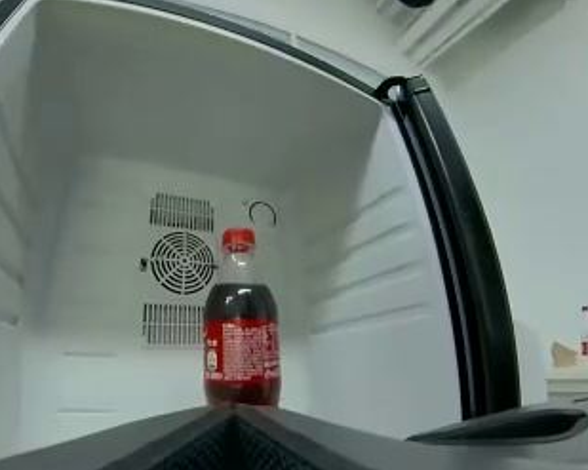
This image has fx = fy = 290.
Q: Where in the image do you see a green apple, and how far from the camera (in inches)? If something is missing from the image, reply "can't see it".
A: can't see it
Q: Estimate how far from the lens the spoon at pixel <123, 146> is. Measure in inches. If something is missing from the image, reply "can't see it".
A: can't see it
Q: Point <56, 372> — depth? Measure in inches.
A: 8.1
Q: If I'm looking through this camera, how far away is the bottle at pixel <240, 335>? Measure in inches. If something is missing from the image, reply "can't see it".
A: 7.6
